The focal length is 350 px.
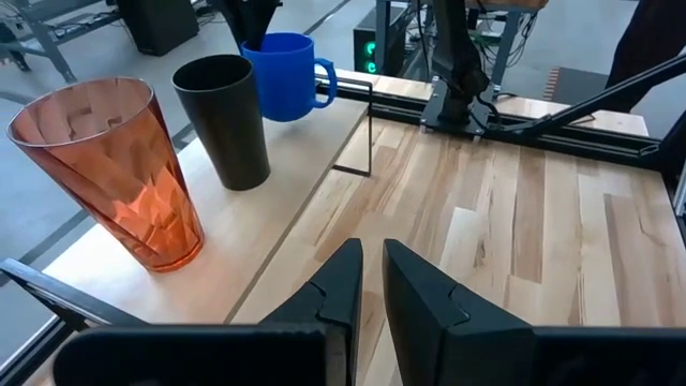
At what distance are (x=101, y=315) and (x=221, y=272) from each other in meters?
0.098

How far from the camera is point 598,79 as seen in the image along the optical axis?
2.510 meters

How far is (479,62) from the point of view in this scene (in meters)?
0.622

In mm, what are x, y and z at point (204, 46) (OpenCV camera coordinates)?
(-1429, -1509, 3484)

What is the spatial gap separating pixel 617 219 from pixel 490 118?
296mm

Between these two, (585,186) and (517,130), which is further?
(517,130)

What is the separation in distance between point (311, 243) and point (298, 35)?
292mm

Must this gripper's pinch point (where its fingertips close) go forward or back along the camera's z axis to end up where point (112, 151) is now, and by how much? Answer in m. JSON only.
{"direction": "forward", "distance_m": 0.114}

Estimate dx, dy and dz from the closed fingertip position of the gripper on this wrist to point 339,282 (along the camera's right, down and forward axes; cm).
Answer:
(-1.1, -0.1, -3.5)

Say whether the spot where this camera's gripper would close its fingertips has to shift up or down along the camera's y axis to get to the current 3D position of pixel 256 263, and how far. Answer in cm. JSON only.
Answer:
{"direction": "down", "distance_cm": 4.5}

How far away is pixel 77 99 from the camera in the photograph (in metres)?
0.259

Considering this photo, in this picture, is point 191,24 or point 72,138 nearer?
point 72,138

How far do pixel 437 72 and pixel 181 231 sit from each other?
1.855 feet

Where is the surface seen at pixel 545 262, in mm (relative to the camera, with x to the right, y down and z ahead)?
(287, 95, 497)

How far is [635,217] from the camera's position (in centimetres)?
55.1

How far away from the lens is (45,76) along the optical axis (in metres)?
3.097

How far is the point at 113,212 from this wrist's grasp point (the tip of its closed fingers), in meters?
0.235

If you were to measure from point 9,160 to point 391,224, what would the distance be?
112.36 inches

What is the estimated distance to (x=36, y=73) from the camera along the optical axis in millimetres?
3159

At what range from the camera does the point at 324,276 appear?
77mm

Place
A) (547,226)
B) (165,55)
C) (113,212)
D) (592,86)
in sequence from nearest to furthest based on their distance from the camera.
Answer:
(113,212)
(547,226)
(592,86)
(165,55)

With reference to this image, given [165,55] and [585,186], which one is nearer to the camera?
[585,186]

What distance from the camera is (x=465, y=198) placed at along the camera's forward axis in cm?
59.3

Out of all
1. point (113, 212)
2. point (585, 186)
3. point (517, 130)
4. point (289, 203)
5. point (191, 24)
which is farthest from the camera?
point (191, 24)

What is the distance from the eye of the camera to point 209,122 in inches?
12.88

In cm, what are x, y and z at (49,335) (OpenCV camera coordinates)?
(-36.1, 17.0, 41.9)

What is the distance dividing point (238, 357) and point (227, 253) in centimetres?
32.3
